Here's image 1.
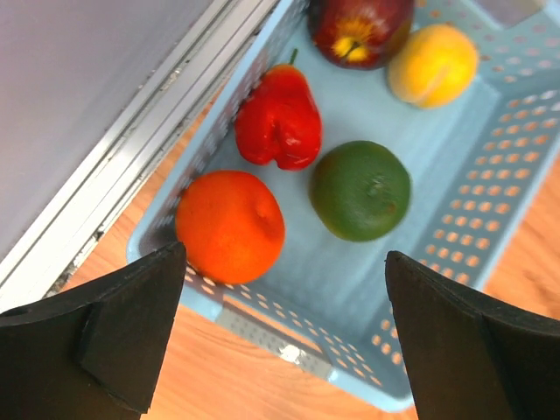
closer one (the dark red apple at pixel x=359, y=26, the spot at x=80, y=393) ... the spot at x=80, y=393
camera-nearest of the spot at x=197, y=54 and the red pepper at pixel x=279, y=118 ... the red pepper at pixel x=279, y=118
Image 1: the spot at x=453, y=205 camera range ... 29.9 cm
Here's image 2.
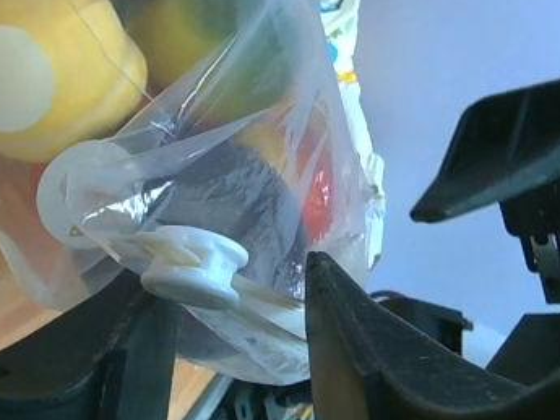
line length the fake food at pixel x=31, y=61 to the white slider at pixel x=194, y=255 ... 8.3 cm
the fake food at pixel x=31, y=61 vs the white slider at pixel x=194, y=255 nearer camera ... the white slider
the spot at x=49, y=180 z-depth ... 16.6 cm
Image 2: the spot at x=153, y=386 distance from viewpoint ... 10.9 cm
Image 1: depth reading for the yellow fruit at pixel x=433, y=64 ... 25.0 cm
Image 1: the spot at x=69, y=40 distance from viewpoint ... 17.6 cm
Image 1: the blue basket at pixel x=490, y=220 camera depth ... 25.8 cm
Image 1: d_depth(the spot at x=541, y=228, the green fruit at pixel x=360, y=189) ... 10.2 cm
